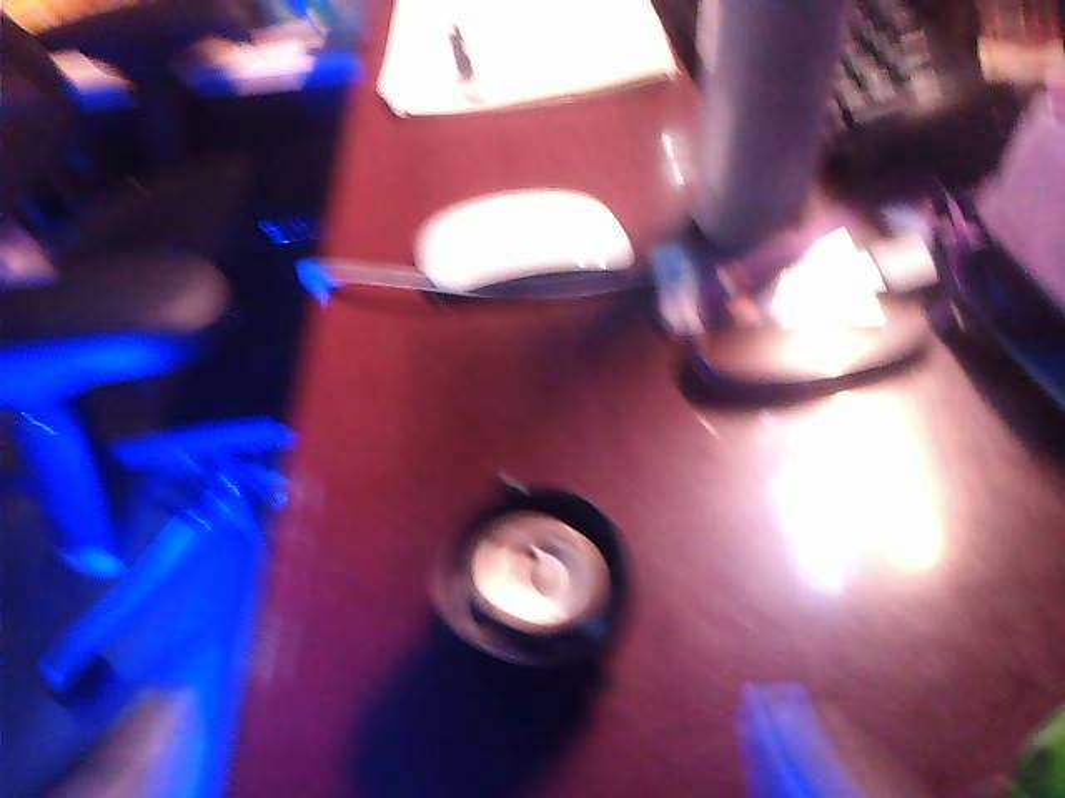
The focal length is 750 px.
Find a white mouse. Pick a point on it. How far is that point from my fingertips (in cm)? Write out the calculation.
Where the fingertips would meet: pixel (471, 690), depth ≈ 9.6 cm
White mouse: pixel (490, 240), depth ≈ 43.0 cm
Forward = object depth - fingertip depth = 43.0 - 9.6 = 33.4 cm
Right of the fingertips ≈ -2.1 cm
Down from the fingertips ≈ -12.6 cm
Straight-line distance = √(forward² + right² + down²) = √(33.4² + (-2.1)² + (-12.6)²) = 35.8 cm
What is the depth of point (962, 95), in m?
0.415
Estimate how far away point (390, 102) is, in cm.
57.8
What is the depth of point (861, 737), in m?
0.239
